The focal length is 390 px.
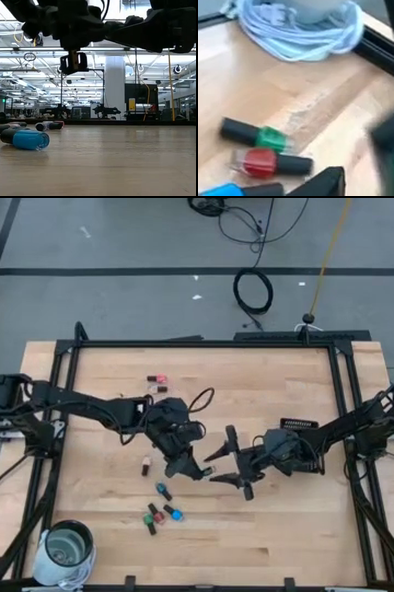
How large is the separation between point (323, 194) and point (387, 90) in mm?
425

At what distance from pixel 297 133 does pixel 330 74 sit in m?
0.134

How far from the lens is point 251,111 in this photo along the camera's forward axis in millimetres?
370

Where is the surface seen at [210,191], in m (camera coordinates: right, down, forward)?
(-0.053, 0.061, 0.265)

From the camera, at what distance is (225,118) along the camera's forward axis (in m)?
0.327

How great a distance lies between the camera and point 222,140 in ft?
1.074

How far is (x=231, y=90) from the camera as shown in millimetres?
385

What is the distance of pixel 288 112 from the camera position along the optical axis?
38.6 centimetres

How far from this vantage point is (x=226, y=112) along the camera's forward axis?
35.8 cm

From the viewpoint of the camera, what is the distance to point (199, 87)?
374mm

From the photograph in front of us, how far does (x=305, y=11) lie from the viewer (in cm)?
46.0

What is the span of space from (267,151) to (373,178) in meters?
0.103

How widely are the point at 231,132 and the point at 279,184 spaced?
6.1 cm

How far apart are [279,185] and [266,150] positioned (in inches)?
1.35

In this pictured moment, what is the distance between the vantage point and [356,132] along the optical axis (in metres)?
0.397

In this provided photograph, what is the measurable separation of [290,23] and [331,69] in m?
0.074

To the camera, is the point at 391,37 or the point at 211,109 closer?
the point at 211,109

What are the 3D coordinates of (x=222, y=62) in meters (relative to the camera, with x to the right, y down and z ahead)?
(-0.071, -0.036, 0.419)

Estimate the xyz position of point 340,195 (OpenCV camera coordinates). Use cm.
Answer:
(1.1, 2.4, 9.6)
